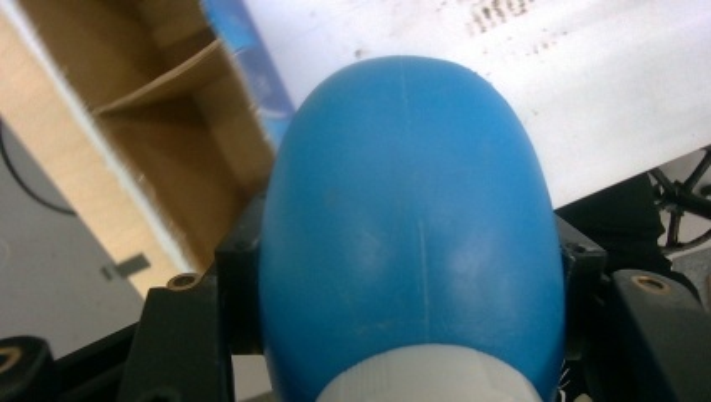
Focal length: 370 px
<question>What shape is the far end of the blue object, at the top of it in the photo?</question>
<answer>It is smoothly rounded, like the end of an egg.</answer>
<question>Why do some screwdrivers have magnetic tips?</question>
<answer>A magnetic tip helps hold a steel screw in place while it is being started.</answer>
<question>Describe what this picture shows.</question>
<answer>A gripper with black jaws holds a smooth blue plastic container with a white cap, above a pale surface and an open cardboard box with compartments.</answer>
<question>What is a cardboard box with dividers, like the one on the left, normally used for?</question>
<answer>It is normally used for storing or carrying items while keeping them apart.</answer>
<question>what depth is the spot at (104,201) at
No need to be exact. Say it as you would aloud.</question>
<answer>Forty-four centimetres</answer>
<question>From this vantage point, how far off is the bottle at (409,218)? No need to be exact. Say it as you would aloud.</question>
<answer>Seven centimetres</answer>
